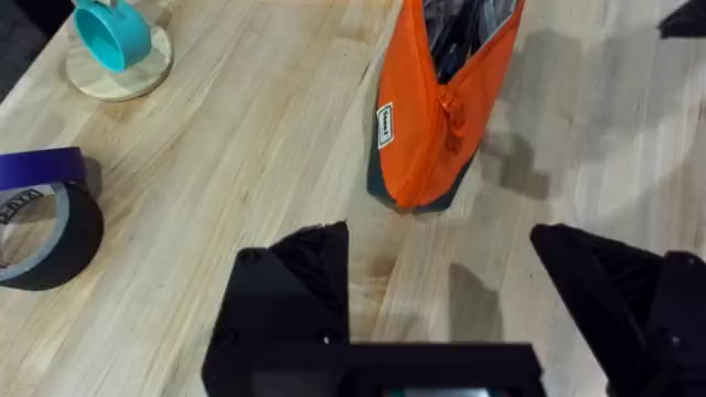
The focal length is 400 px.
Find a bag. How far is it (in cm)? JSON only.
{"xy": [457, 94], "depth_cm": 30.1}
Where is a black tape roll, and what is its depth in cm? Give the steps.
Pixel: (62, 257)
Edge pixels: (32, 289), (85, 190)
Size in pixels = sqrt((85 - 32)^2 + (289 - 190)^2) = 112 px
True size ≈ 8.5 cm
Depth = focal length * true size / size in pixels = 400 * 8.5 / 112 = 30.4 cm
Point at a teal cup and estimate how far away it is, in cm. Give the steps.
Pixel: (111, 27)
Edge pixels: (79, 35), (150, 35)
Size in pixels = 150 - 79 = 71 px
True size ≈ 6.1 cm
Depth = focal length * true size / size in pixels = 400 * 6.1 / 71 = 34.4 cm
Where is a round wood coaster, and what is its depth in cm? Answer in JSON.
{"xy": [111, 86], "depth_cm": 38.7}
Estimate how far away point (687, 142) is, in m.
0.396
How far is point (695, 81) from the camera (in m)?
0.421
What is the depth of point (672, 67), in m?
0.426
